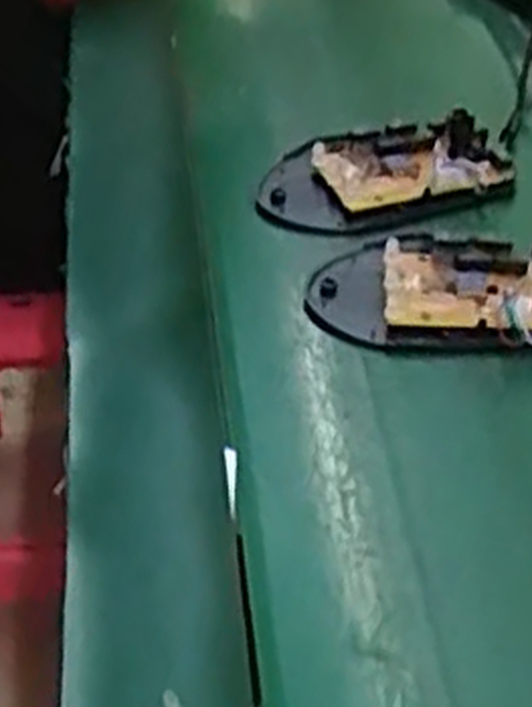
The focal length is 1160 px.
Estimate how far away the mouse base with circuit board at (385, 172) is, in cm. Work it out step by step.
Edges: (255, 207), (508, 154)
Actual span ~ 11.2 cm
Apparent span = sqrt((508 - 255)**2 + (207 - 154)**2) = 258 px
Depth = focal length * actual span / apparent span = 1160 * 11.2 / 258 = 50.4 cm
